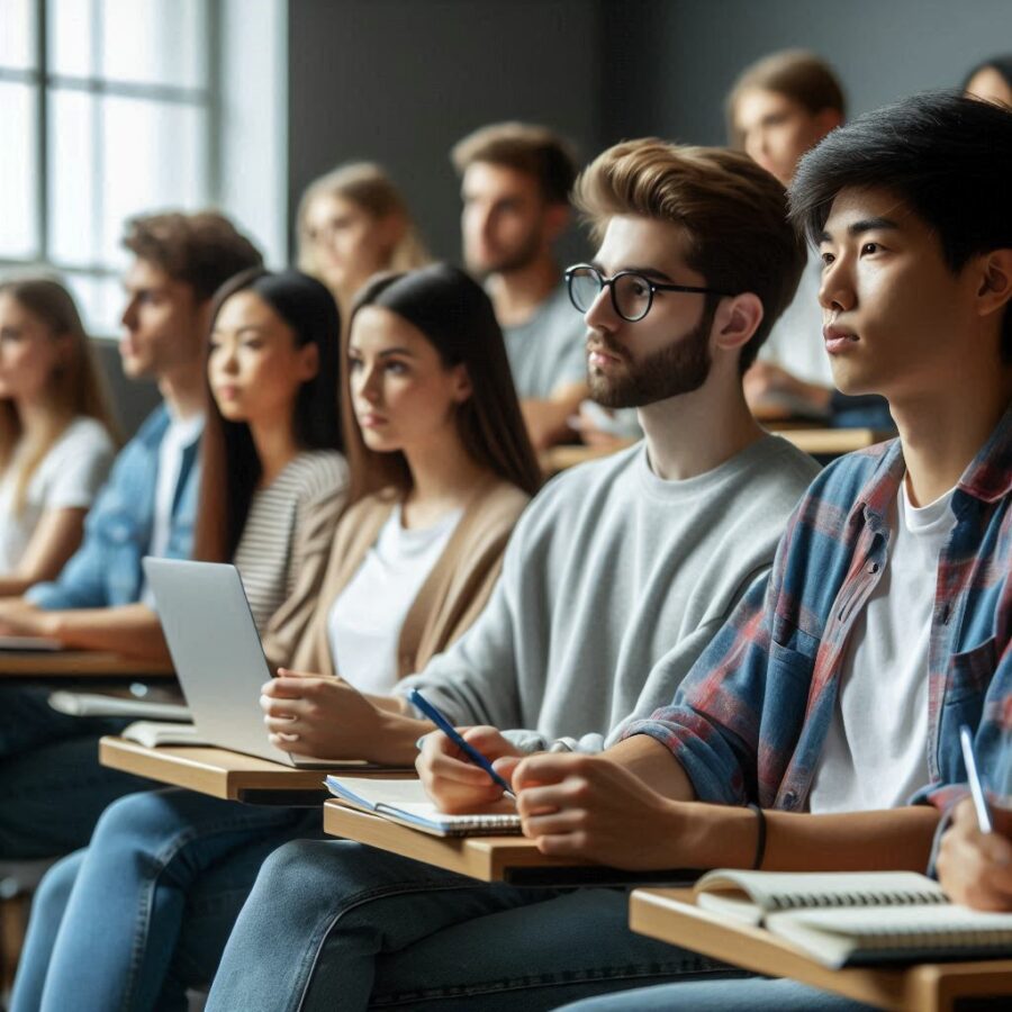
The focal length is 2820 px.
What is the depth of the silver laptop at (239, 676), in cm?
335.3
